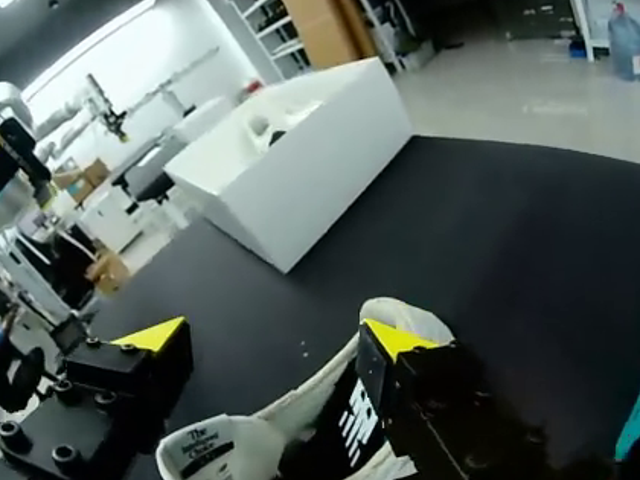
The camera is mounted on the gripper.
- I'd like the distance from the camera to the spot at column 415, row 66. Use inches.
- I'd say 110.9 in.
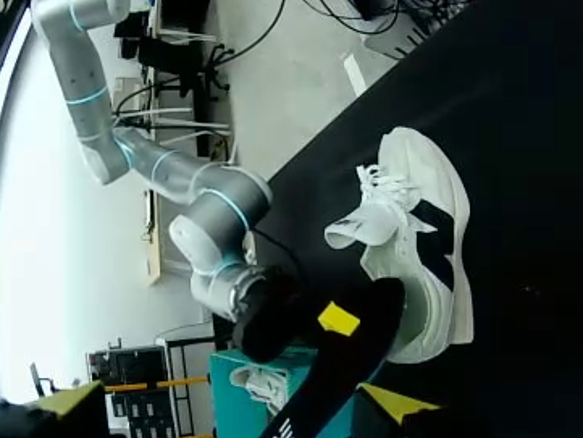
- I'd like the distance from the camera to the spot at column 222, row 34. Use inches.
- I'd say 129.2 in.
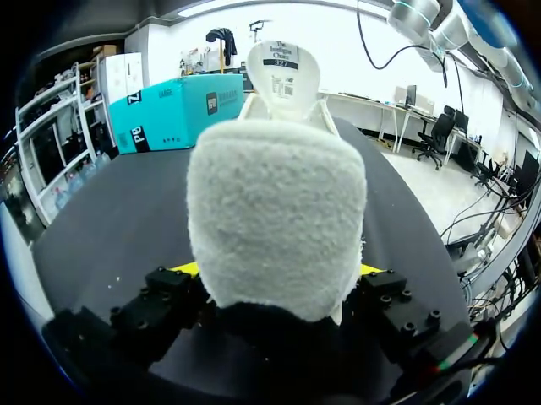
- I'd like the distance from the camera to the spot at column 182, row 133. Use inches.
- I'd say 12.6 in.
